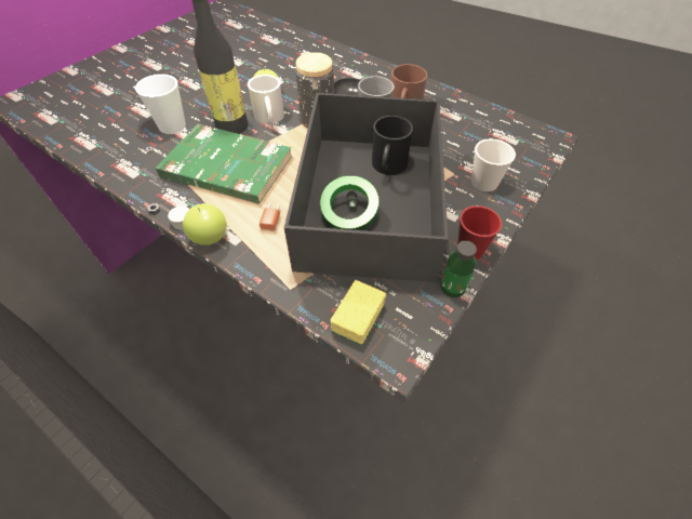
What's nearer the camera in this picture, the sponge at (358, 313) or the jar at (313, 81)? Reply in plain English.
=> Between the sponge at (358, 313) and the jar at (313, 81), the one more in the foreground is the sponge.
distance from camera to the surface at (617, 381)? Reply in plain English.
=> From the viewpoint of this photo, the surface at (617, 381) is 138 cm away.
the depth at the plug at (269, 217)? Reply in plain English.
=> The camera sees the plug at (269, 217) at a depth of 83 cm.
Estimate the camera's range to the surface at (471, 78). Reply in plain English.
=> The camera is separated from the surface at (471, 78) by 248 cm.
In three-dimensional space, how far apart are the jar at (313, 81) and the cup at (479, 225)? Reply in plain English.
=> The vector from the jar at (313, 81) to the cup at (479, 225) has a length of 47 cm.
